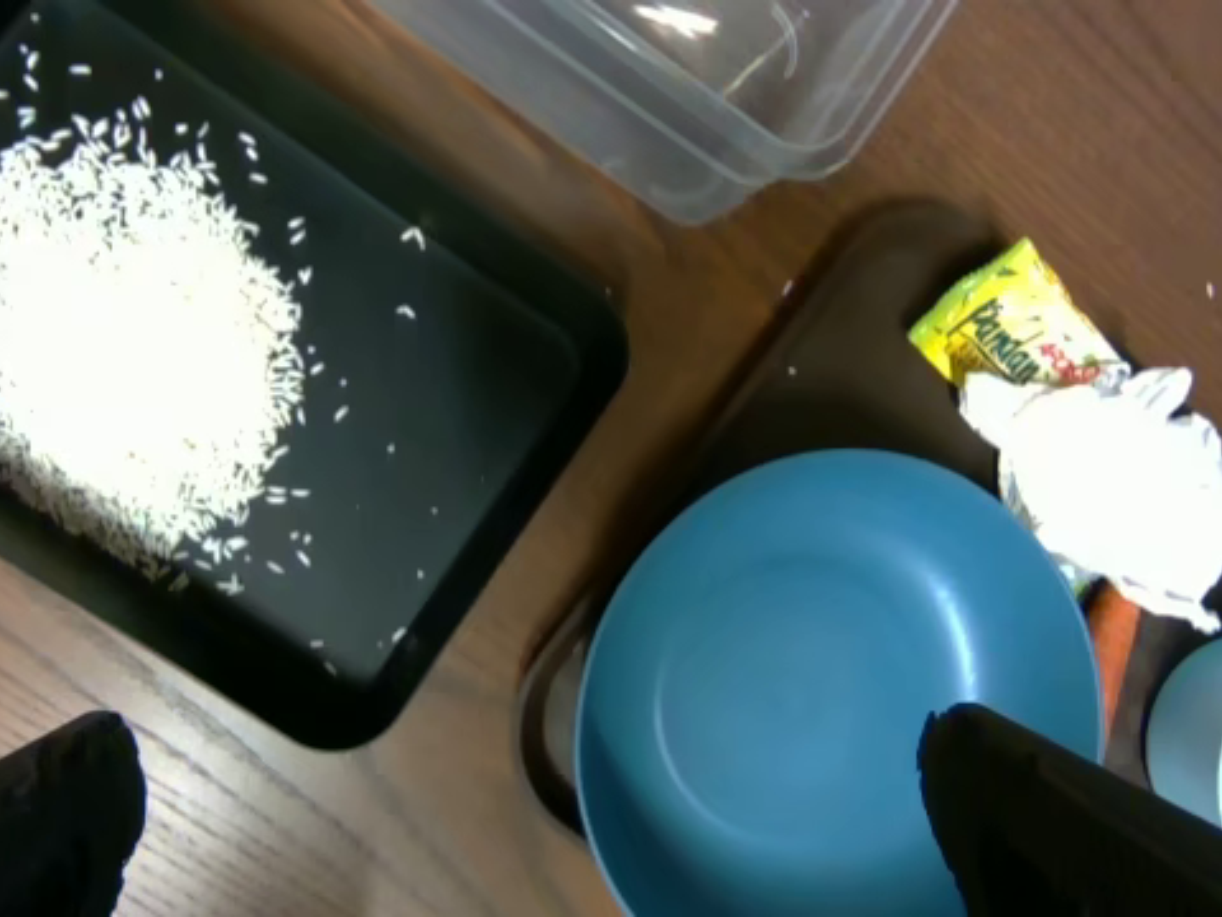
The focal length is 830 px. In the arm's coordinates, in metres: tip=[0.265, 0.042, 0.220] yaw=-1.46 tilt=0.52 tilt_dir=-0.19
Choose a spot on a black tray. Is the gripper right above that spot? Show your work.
Black tray: pixel (472, 385)
Going straight down, the gripper lands at: (421, 574)
Error right in the picture ≈ 0.018 m
Error up in the picture ≈ 0.073 m
Picture right, in the arm's axes = (cos(yaw), sin(yaw)) = (cos(-1.46), sin(-1.46)) = (0.111, -0.994)
Picture up, in the arm's axes = (-sin(yaw), cos(yaw)) = (0.994, 0.111)
Move = error right × picture right + error up × picture up = 0.018 × (0.111, -0.994) + 0.073 × (0.994, 0.111) = (0.075, -0.010) m
New position = tip + move = (0.265, 0.042) + (0.075, -0.010) = (0.340, 0.032) m
Distance to move = √(0.075² + (-0.010)²) = 0.076 m
Lined up (within 0.02 m)? 0.076 ≥ 0.02, so no
